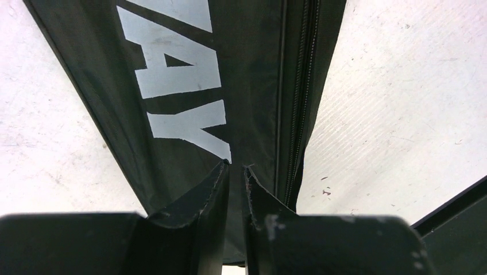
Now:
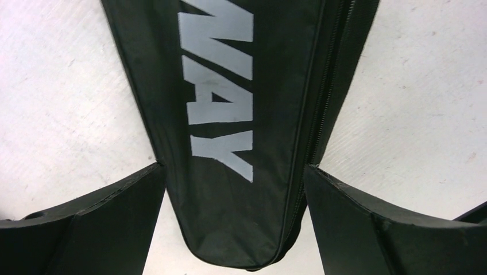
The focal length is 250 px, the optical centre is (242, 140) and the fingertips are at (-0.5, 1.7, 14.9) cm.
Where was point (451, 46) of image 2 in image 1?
out of view
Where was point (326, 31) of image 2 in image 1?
out of view
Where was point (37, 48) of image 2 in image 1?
out of view
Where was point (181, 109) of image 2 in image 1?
[129, 80]
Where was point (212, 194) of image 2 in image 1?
[186, 182]
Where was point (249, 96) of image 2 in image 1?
[212, 55]
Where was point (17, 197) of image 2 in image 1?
out of view
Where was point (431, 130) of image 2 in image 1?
[442, 80]
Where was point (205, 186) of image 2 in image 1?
[175, 173]
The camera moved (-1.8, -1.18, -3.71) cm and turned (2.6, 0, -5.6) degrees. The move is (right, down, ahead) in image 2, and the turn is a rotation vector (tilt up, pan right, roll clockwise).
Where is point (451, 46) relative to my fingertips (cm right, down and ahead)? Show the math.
Match in image 1: out of view, so can't triangulate
Depth ≈ 18.0 cm
Right of the camera ≈ 15.3 cm
Down from the camera ≈ -6.9 cm
From the fingertips = (right, down, depth) - fingertips = (15.3, -6.9, 18.0) - (-0.5, 1.7, 14.9) = (15.8, -8.6, 3.1) cm
Between the fingers? no
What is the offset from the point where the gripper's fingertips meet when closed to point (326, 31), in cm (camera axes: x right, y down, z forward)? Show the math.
Match in image 1: out of view, so can't triangulate
Depth ≈ 16.9 cm
Right of the camera ≈ 5.8 cm
Down from the camera ≈ -7.5 cm
From the fingertips = (right, down, depth) - fingertips = (5.8, -7.5, 16.9) - (-0.5, 1.7, 14.9) = (6.3, -9.2, 2.0) cm
Between the fingers? no
